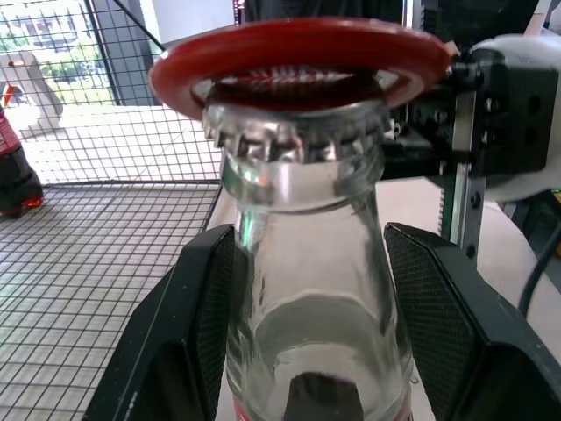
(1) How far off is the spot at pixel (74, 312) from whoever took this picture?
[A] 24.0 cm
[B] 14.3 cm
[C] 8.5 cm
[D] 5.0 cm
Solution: A
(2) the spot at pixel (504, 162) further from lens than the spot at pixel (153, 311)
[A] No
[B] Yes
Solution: B
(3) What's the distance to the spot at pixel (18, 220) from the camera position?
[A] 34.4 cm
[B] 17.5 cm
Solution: A
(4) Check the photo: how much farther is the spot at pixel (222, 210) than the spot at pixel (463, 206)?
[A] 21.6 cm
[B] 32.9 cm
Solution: A
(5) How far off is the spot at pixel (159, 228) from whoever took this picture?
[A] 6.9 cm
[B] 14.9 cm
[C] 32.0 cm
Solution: C
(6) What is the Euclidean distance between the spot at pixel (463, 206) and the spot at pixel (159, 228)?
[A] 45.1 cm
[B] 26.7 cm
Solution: B
